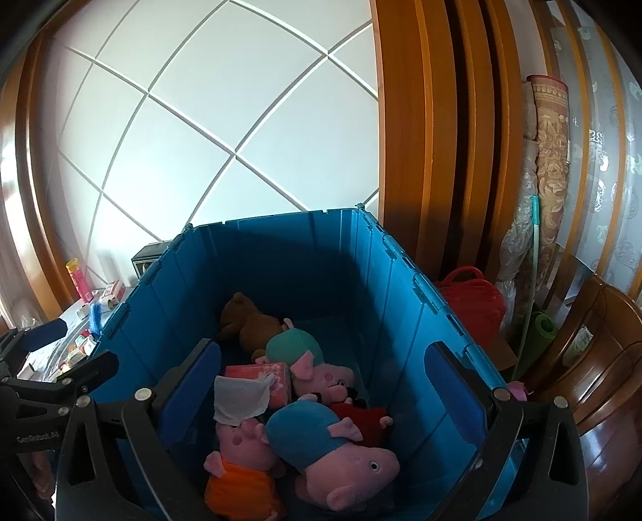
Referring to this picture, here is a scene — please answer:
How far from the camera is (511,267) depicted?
755 millimetres

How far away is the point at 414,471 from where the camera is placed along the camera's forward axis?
230 mm

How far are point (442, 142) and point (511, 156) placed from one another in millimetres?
284

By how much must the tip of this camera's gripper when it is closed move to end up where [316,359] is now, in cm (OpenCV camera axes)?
(-0.9, 12.9, 31.6)

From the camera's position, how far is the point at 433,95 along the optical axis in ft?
1.530

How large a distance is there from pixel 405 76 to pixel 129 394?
85.5 centimetres

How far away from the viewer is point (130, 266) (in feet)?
2.706

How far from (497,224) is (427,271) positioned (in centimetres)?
31.0

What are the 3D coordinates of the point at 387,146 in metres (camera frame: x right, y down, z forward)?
(0.177, -0.333, 0.582)

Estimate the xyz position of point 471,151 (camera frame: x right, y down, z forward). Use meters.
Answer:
(0.436, -0.348, 0.556)

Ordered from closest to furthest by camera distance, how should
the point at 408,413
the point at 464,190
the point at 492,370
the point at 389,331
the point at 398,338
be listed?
the point at 492,370 < the point at 408,413 < the point at 398,338 < the point at 389,331 < the point at 464,190

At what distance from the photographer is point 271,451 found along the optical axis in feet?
0.937

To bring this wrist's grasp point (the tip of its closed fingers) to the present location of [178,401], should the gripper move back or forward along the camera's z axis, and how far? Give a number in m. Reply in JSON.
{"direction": "back", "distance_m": 0.060}

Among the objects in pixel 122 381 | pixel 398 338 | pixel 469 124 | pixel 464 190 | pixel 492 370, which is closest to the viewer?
pixel 492 370

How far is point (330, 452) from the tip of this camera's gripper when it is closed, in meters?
0.223

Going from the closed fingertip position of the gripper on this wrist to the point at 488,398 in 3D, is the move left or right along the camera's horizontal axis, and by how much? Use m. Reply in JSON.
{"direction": "right", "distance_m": 0.057}

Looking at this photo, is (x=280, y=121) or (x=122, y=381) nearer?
(x=122, y=381)

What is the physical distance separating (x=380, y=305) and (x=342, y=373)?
16.4cm

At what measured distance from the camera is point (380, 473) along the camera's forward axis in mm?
217

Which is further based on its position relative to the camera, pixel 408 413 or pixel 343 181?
pixel 343 181

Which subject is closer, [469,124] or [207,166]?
[469,124]

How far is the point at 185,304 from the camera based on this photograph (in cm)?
41.5

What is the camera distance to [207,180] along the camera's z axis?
70.0 cm

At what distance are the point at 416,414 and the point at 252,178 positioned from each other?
0.737 meters

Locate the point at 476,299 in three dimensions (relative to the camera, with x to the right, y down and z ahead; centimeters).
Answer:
(45.4, 8.0, 61.4)

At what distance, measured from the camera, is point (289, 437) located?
266 millimetres

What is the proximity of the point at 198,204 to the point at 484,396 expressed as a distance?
2.832 ft
